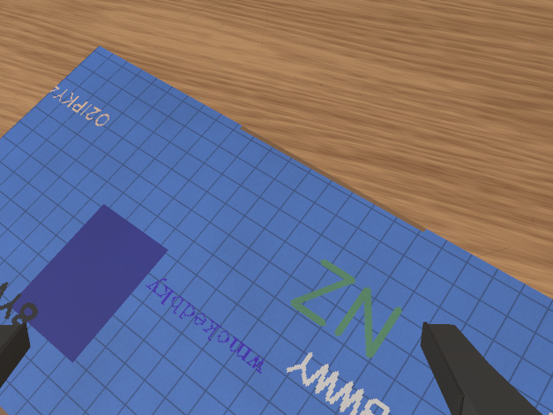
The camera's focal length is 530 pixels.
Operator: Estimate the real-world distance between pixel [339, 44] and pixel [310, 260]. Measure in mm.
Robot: 96 mm.
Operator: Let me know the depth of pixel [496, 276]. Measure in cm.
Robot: 16.6 cm.
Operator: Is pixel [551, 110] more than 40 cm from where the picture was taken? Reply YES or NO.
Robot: NO.
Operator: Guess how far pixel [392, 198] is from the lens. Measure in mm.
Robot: 183 mm.
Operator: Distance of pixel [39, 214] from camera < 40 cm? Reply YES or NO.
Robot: YES.
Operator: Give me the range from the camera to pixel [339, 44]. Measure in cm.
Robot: 21.8 cm.
